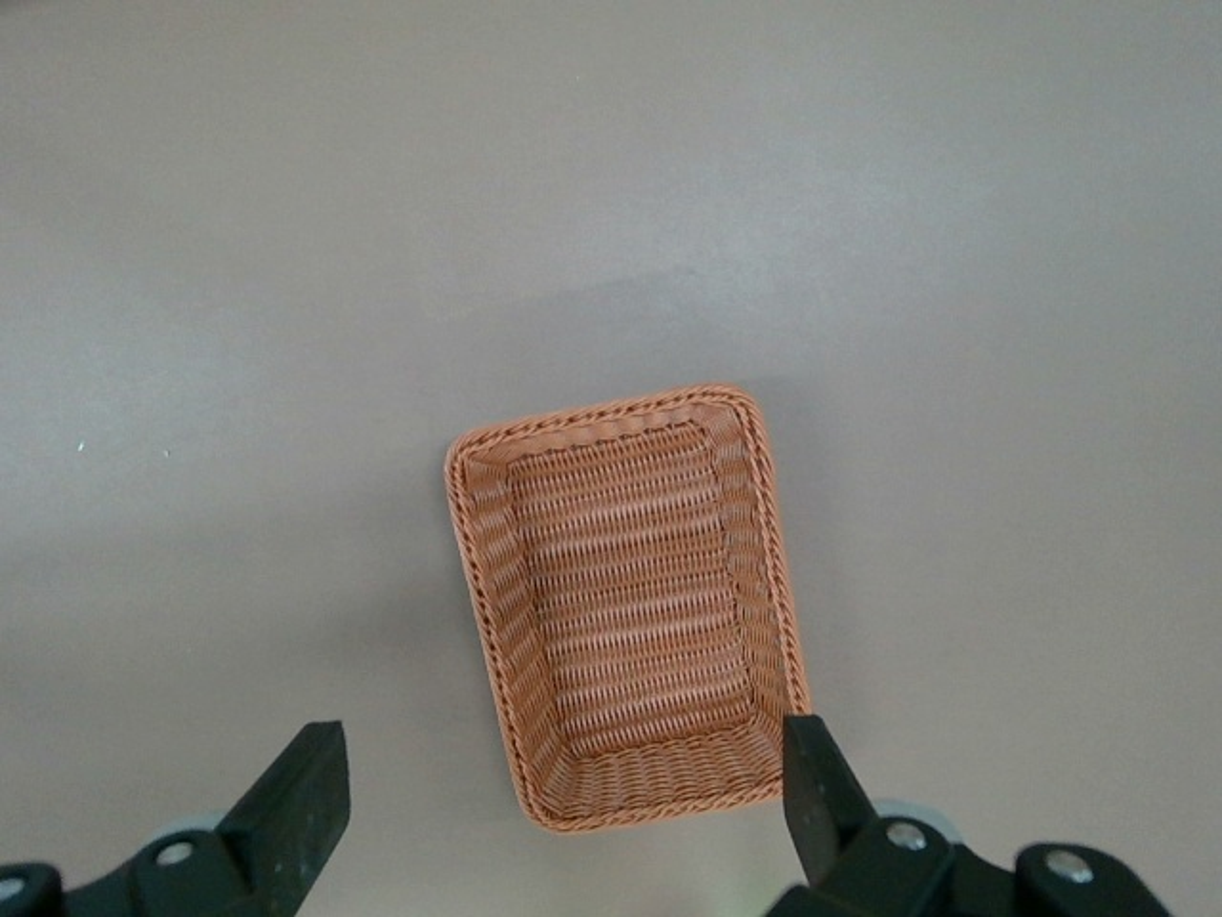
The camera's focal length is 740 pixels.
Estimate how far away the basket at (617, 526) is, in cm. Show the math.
True span ≈ 33.4 cm
Edge pixels: (596, 406), (673, 814)
Span in pixels = sqrt((673 - 596)^2 + (814 - 406)^2) = 415 px
Depth = focal length * true span / span in pixels = 740 * 33.4 / 415 = 59.6 cm
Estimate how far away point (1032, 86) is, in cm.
55.8
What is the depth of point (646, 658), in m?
0.636
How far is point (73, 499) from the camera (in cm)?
63.1
